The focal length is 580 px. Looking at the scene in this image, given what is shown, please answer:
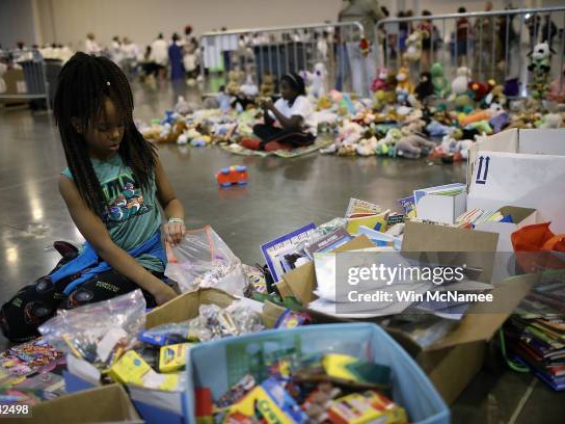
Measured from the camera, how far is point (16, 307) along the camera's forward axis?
2.32 meters

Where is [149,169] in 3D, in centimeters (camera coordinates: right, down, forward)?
(-55, -17, 239)

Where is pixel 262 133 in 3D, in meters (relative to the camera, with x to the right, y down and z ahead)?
(-0.23, -0.88, 6.50)

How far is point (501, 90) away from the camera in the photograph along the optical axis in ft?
24.6

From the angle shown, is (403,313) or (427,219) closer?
(403,313)

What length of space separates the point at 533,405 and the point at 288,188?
3.05 metres

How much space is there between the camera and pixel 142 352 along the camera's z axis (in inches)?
68.2

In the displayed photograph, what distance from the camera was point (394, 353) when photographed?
138 cm

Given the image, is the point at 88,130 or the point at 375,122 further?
the point at 375,122

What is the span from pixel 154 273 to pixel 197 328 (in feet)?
2.11

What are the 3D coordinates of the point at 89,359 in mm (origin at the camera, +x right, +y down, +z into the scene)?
(-557, 425, 1664)

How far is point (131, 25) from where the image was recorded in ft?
77.0

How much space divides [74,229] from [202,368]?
8.81ft

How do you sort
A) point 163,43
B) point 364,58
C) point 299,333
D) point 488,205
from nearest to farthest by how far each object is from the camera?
1. point 299,333
2. point 488,205
3. point 364,58
4. point 163,43

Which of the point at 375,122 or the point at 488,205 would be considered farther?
the point at 375,122

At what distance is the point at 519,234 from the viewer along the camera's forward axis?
2094 millimetres

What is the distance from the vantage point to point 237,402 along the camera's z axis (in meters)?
1.40

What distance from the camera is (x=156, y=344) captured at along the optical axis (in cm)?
173

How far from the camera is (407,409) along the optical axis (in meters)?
1.33

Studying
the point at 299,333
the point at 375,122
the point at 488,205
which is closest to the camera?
the point at 299,333

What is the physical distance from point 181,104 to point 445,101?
12.5 feet

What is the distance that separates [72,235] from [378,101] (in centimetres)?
522

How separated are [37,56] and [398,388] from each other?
12154mm
